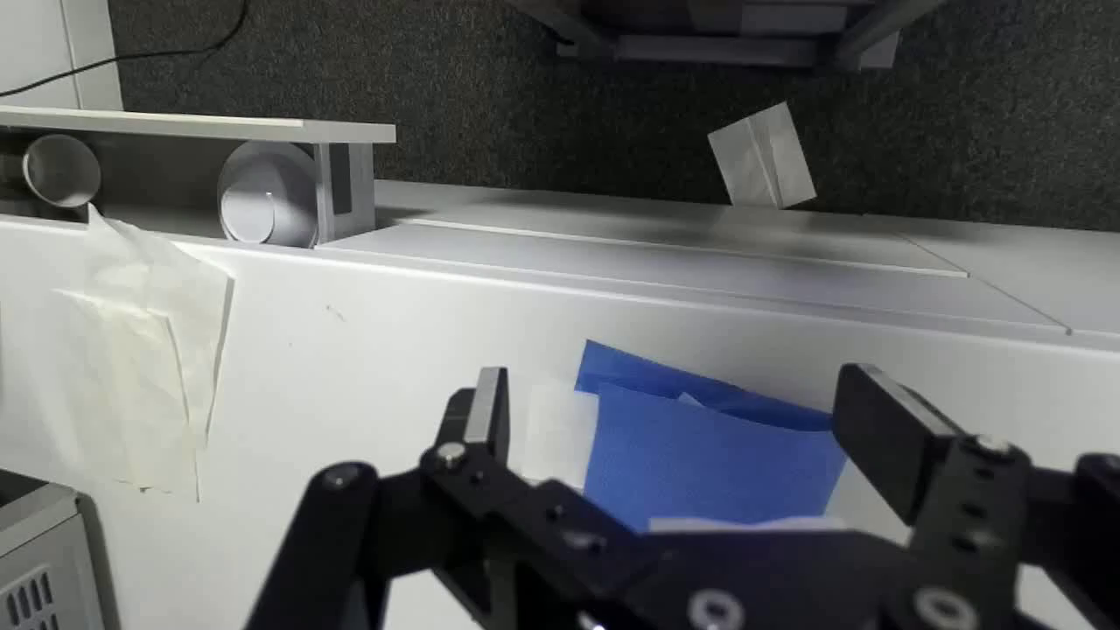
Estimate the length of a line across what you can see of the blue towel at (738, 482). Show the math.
Actual size ≈ 15.7 cm
Endpoints: (593, 448), (826, 503)
Apparent size = √((826 - 593)² + (503 - 448)²) = 239 px
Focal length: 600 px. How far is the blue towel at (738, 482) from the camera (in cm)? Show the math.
Depth = focal length × actual size / apparent size = 600 × 15.7 / 239 = 39.4 cm
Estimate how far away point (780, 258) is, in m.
0.597
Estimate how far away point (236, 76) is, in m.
1.502
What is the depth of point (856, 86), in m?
1.130
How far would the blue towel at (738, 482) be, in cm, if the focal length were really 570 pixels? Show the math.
Depth = focal length × actual size / apparent size = 570 × 15.7 / 239 = 37.4 cm
